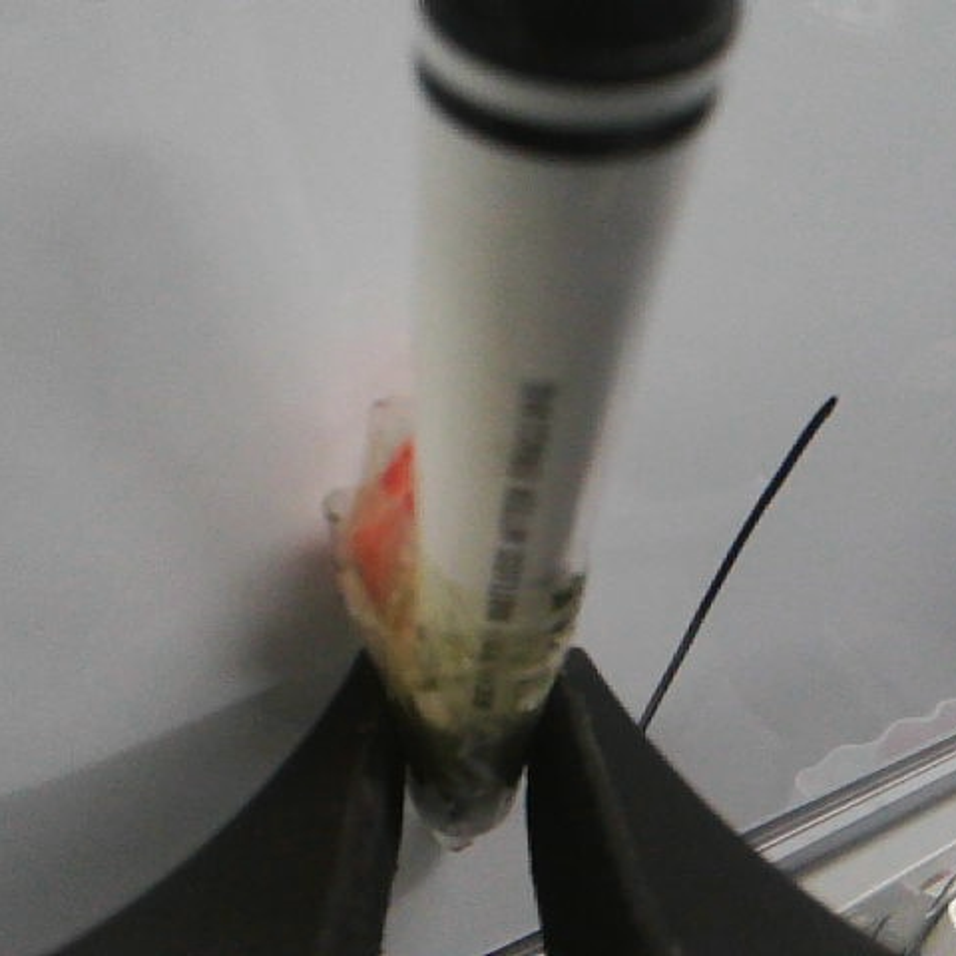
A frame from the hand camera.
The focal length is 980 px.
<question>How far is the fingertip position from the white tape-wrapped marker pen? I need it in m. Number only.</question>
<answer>0.070</answer>
